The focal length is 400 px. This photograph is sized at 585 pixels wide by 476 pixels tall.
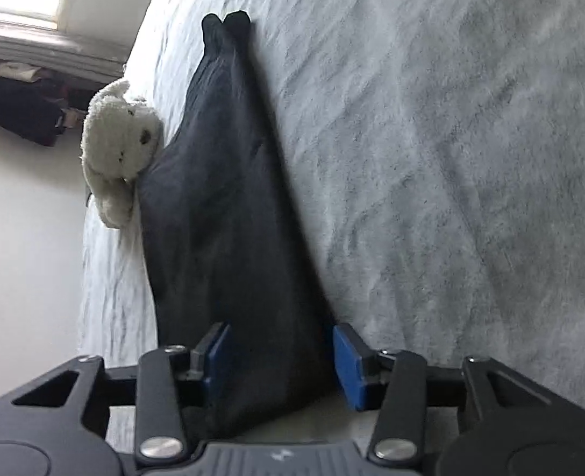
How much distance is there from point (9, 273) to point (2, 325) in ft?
0.992

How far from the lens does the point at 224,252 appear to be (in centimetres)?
25.0

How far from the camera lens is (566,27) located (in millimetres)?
90

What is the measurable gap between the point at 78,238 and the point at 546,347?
2.405 metres

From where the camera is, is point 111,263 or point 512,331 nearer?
point 512,331

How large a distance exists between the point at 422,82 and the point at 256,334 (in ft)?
0.485

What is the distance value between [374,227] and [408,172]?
26 mm

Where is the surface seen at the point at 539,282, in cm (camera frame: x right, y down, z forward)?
(6.9, 1.3, 9.6)

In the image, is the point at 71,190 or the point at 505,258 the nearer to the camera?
the point at 505,258

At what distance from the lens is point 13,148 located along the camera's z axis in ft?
6.896

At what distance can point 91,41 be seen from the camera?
2134mm

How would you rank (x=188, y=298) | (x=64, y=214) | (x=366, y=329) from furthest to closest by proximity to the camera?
1. (x=64, y=214)
2. (x=188, y=298)
3. (x=366, y=329)

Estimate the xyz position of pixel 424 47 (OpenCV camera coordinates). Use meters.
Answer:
(0.055, -0.078, 0.145)

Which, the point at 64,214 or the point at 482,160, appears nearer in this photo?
the point at 482,160

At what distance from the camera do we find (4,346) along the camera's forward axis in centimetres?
155.9

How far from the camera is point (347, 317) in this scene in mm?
163

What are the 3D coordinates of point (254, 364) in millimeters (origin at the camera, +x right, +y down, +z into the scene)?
(-20, 67, 204)

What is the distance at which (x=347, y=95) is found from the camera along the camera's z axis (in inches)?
7.37

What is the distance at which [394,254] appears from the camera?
0.146m

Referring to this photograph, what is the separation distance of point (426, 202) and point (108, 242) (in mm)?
826

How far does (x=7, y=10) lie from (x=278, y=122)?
9.434 feet

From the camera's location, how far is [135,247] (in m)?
0.560

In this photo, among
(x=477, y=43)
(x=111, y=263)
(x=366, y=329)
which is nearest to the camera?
(x=477, y=43)
